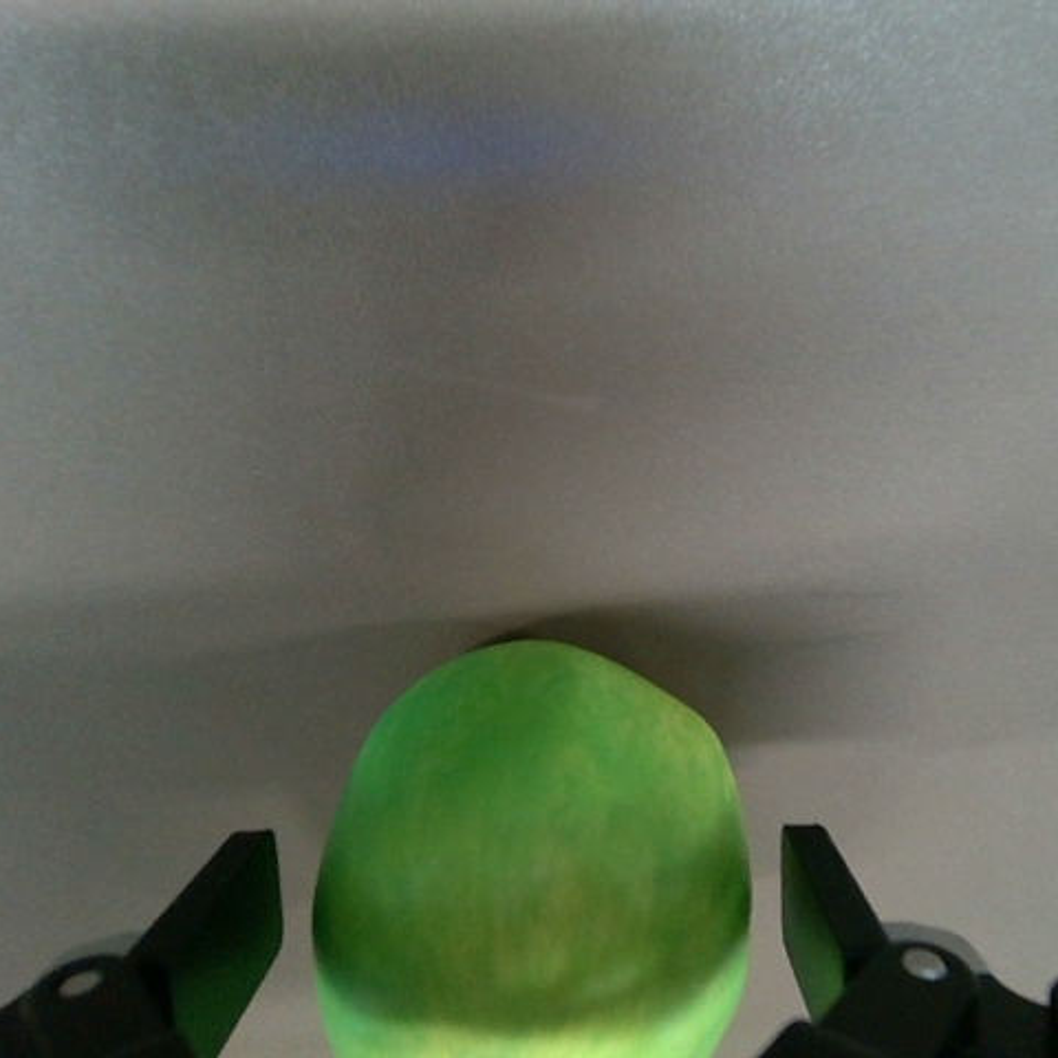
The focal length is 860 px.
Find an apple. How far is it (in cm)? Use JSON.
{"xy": [534, 871], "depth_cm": 12.4}
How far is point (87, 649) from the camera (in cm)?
17.2
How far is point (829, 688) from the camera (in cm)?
17.7
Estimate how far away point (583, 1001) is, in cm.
12.0
